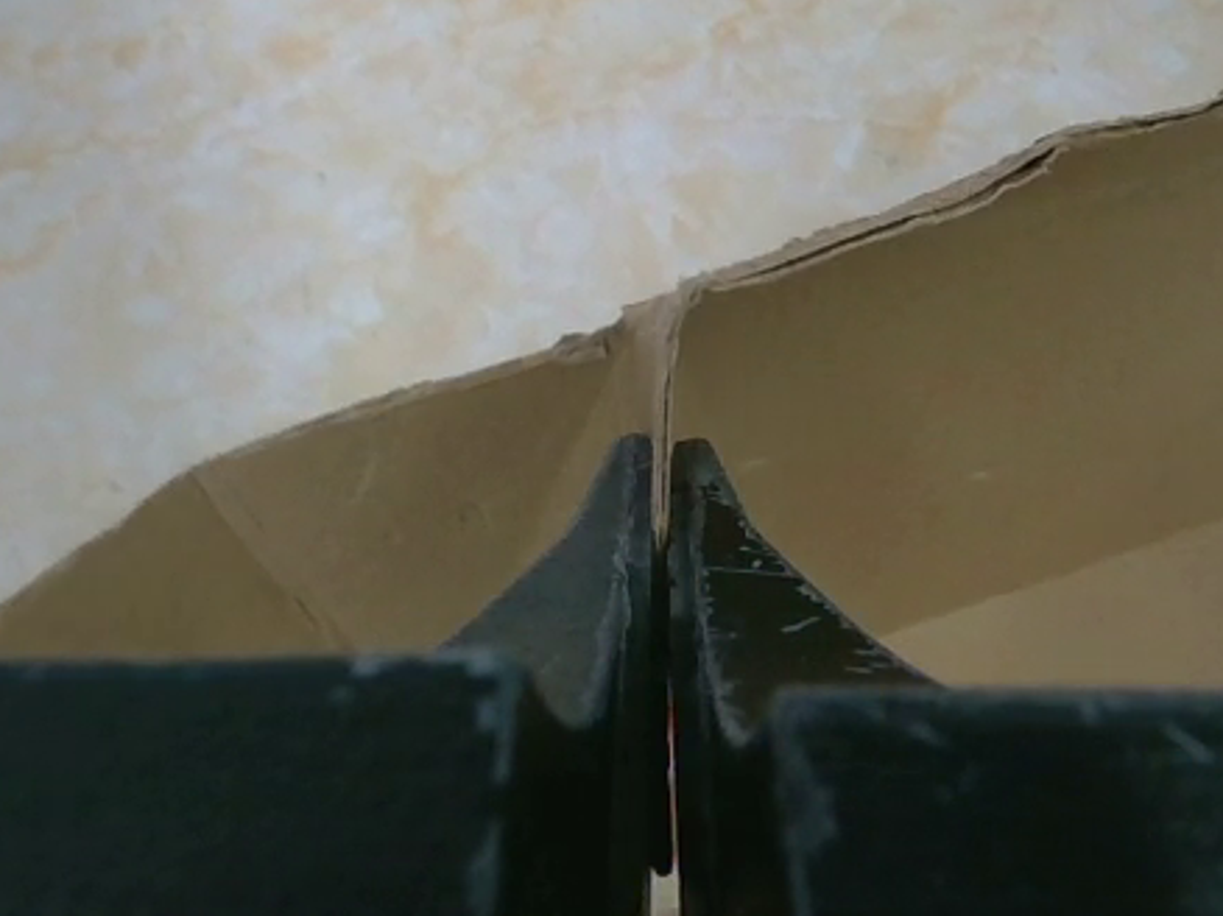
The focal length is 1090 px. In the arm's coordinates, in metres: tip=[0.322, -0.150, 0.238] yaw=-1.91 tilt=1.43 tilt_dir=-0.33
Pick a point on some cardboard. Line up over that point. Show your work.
Cardboard: at (1093, 506)
Spot straight below the gripper: (712, 771)
Error right in the picture ≈ 0.108 m
Error up in the picture ≈ 0.056 m
Picture right, in the arm's axes = (cos(yaw), sin(yaw)) = (cos(-1.91), sin(-1.91)) = (-0.333, -0.943)
Picture up, in the arm's axes = (-sin(yaw), cos(yaw)) = (0.943, -0.333)
Move = error right × picture right + error up × picture up = 0.108 × (-0.333, -0.943) + 0.056 × (0.943, -0.333) = (0.017, -0.120) m
Target = tip + move = (0.322, -0.150) + (0.017, -0.120) = (0.339, -0.270) m
Length of the move = √(0.017² + (-0.120)²) = 0.121 m
Lined up before moving (within 0.02 m)? 0.121 ≥ 0.02, so no
